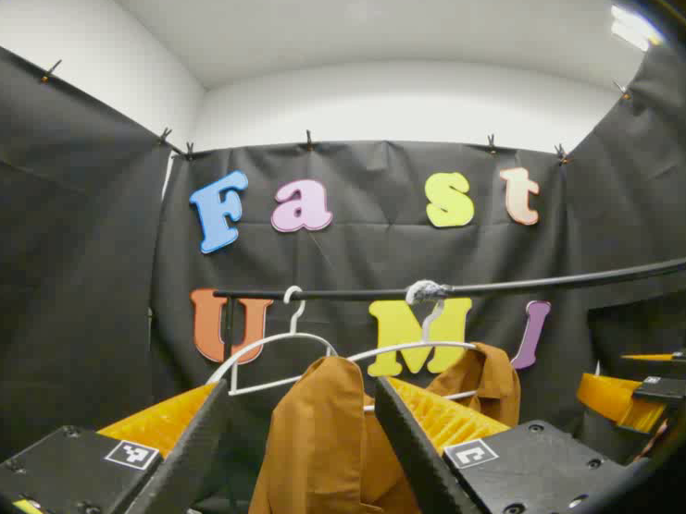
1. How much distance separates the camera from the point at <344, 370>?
About 0.307 meters
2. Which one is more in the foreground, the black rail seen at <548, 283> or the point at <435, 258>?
The black rail seen at <548, 283>
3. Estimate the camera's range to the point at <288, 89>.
About 1.888 meters
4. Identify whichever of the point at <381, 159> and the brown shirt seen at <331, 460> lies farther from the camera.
The point at <381, 159>
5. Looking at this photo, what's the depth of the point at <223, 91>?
About 2.099 meters
